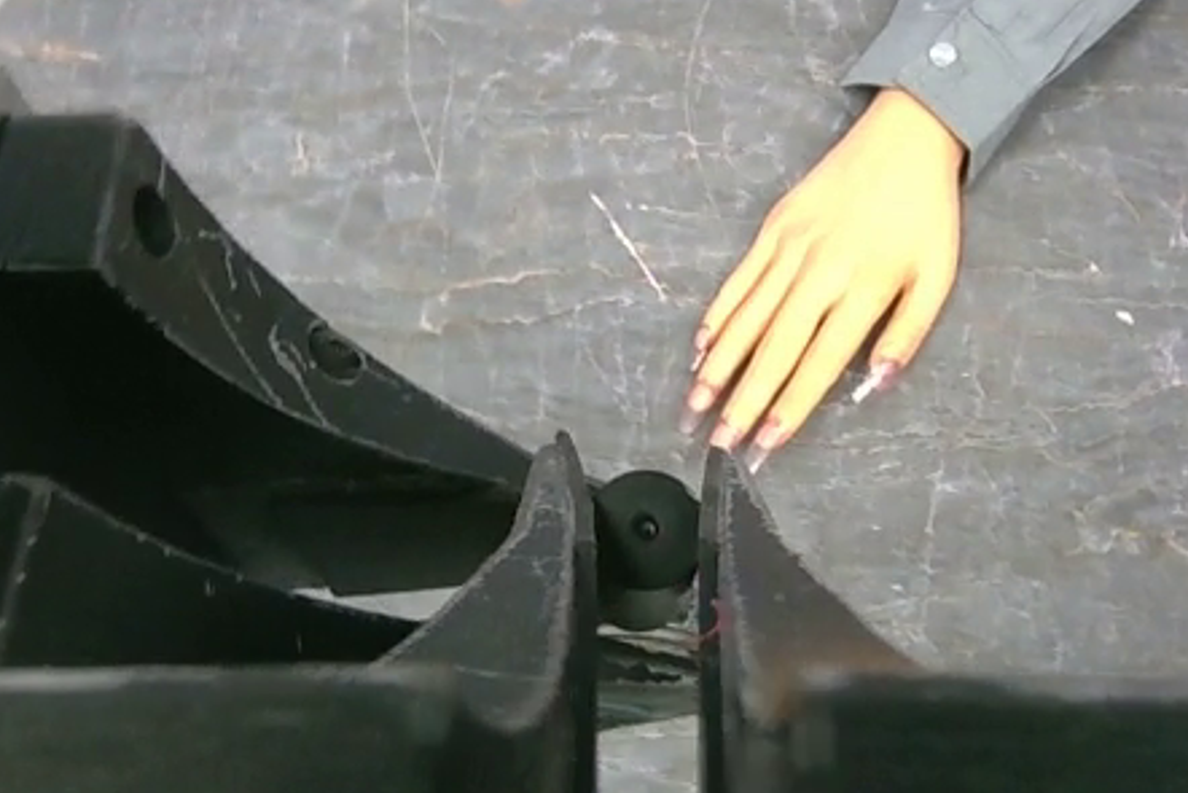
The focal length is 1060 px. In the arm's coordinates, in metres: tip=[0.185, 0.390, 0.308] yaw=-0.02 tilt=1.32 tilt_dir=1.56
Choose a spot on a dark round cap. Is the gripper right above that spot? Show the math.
Dark round cap: at (649, 528)
Where the gripper would land: (699, 713)
Gap right in the image ≈ -0.002 m
Gap up in the image ≈ -0.008 m (as if seen from straight overhead; perspective puts the point's pixel above the landing spot)
Image right, in the arm's axes = (cos(yaw), sin(yaw)) = (cos(-0.02), sin(-0.02)) = (1.000, -0.020)
Image up, in the arm's axes = (-sin(yaw), cos(yaw)) = (0.020, 1.000)
Move = gap right × image right + gap up × image up = -0.002 × (1.000, -0.020) + (-0.008) × (0.020, 1.000) = (-0.002, -0.008) m
Goal = tip + move = (0.185, 0.390) + (-0.002, -0.008) = (0.183, 0.382) m
Length of the move = √((-0.002)² + (-0.008)²) = 0.008 m
Lined up (within 0.02 m)? 0.008 < 0.02, so yes
